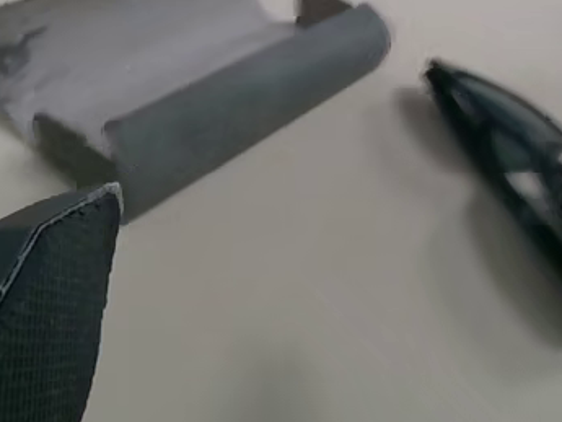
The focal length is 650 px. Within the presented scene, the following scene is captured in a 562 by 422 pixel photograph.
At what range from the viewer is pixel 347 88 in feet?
0.94

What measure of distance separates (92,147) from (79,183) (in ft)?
0.07

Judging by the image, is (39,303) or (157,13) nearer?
(39,303)

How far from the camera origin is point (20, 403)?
0.07m

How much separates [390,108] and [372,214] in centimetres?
6.8

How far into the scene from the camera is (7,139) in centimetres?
25.0

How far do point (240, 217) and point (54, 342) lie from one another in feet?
0.48

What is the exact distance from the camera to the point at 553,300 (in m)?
0.20

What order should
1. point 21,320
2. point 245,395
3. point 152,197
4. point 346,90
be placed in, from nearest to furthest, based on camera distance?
point 21,320 → point 245,395 → point 152,197 → point 346,90

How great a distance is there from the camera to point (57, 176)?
0.24m

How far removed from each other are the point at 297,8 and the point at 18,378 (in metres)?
0.28

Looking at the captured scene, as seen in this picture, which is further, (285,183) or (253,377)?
(285,183)

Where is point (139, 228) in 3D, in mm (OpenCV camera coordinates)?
(-48, 6, 218)

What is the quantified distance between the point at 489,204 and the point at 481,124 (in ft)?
0.12

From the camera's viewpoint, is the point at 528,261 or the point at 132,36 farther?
the point at 132,36

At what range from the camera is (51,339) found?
0.07 metres

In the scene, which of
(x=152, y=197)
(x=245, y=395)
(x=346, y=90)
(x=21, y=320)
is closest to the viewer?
(x=21, y=320)

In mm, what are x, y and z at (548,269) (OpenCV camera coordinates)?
(85, 19, 206)

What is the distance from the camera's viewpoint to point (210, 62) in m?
0.29

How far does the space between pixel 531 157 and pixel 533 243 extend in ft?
0.12

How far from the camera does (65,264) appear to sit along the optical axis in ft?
0.26

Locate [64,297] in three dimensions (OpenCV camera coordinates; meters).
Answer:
(-0.026, 0.010, 0.079)

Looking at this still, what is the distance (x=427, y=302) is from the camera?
0.647ft
